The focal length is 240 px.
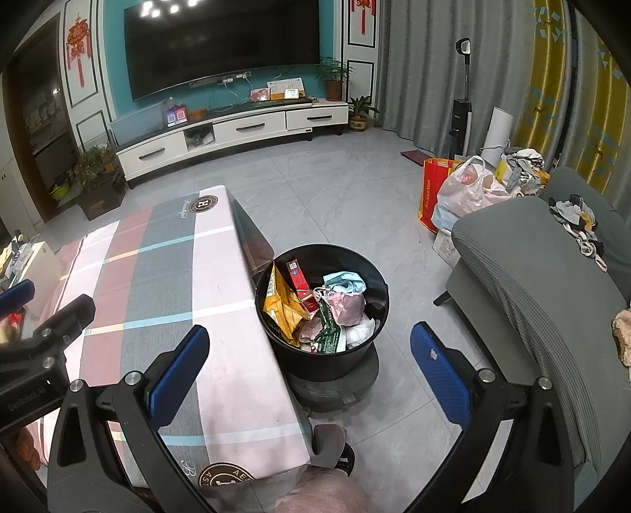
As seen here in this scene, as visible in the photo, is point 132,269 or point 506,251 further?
point 506,251

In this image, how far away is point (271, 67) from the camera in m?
1.623

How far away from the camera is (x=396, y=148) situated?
1.979 metres

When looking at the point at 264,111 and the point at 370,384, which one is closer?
the point at 370,384

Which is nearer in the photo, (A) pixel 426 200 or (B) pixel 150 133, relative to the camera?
(A) pixel 426 200

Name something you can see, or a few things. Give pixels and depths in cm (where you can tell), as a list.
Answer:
- red box (300, 282): 43.3 cm
- black trash bin (357, 357)
- grey sofa (544, 284)
- yellow packet (282, 306): 38.3 cm

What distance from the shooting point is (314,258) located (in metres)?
0.480

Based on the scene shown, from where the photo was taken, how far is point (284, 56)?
158.1 centimetres

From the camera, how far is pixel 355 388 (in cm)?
43.2

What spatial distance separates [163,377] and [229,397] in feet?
0.882

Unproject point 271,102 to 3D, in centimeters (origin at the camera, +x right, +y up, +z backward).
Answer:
(-35.3, 131.2, -176.5)

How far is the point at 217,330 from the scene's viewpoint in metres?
0.350

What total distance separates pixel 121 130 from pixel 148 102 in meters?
0.349

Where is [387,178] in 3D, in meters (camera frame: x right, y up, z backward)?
(0.507, 0.520, -1.540)

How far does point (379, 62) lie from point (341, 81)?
56.5 centimetres

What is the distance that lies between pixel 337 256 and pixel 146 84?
214.3 cm

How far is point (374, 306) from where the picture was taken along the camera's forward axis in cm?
43.4

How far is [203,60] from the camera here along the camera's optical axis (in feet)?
4.415
